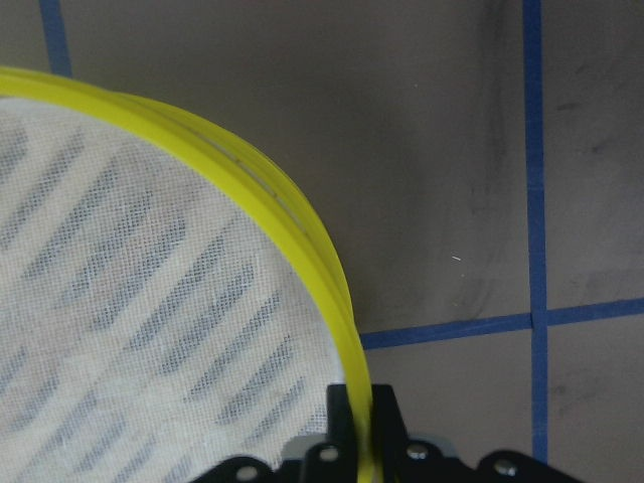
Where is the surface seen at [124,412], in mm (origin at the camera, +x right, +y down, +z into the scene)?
(-76, 65, 173)

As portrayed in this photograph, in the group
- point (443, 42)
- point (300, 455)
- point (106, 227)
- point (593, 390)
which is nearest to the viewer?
point (300, 455)

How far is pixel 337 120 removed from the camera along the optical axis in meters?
0.24

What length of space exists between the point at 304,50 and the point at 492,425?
0.788ft

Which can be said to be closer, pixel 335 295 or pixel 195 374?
pixel 335 295

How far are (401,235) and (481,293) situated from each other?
0.06 metres

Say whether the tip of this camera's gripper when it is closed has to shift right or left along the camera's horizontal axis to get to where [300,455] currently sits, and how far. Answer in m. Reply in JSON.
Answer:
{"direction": "left", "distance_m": 0.018}

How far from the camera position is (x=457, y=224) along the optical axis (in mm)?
257

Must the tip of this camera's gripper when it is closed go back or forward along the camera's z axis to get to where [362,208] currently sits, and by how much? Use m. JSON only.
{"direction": "forward", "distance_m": 0.092}

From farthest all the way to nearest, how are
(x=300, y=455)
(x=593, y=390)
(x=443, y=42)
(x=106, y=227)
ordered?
1. (x=593, y=390)
2. (x=443, y=42)
3. (x=106, y=227)
4. (x=300, y=455)

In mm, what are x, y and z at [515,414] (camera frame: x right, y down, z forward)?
(113, 106, 281)

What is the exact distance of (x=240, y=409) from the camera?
0.560ft

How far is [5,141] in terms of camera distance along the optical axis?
0.15m

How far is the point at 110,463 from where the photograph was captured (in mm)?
176

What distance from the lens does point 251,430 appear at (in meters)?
0.17

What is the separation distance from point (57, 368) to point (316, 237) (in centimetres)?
10.9

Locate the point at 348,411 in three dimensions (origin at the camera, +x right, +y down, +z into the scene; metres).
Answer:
(0.006, 0.052, 0.139)

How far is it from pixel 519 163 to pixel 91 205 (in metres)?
0.21

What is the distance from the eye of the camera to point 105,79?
0.23 meters

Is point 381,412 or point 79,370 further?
point 79,370

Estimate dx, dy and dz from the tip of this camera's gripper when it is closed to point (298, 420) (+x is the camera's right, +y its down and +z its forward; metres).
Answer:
(-0.022, 0.006, 0.009)

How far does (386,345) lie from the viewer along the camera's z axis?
266 mm

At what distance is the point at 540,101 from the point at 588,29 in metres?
0.04

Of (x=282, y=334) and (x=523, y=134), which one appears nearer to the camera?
(x=282, y=334)

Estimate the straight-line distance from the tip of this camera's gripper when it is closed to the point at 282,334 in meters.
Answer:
0.04

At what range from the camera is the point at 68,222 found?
0.16 m
